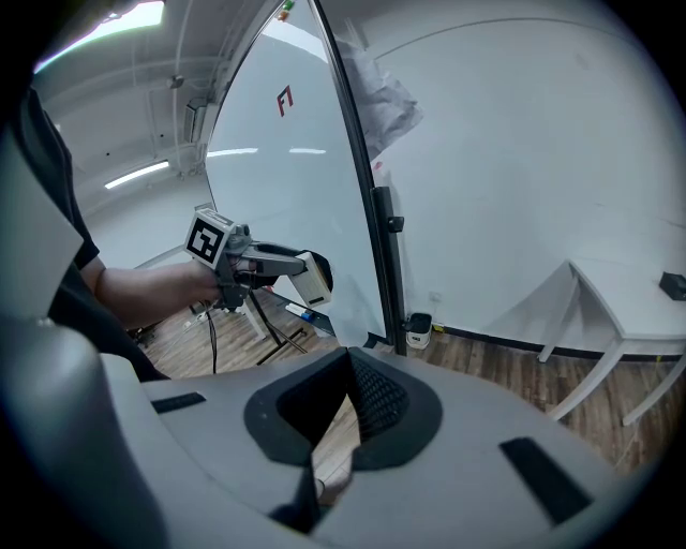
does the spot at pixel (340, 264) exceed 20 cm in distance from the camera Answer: yep
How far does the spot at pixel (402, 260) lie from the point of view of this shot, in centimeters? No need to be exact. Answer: 120 cm or so.
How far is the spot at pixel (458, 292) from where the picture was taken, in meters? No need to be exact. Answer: Depth: 1.03 m.
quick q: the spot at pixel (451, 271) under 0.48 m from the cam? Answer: nope
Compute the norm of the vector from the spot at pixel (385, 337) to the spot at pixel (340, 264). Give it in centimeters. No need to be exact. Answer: approx 20 cm
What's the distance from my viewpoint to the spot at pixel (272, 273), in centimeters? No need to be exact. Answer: 25 cm, roughly.
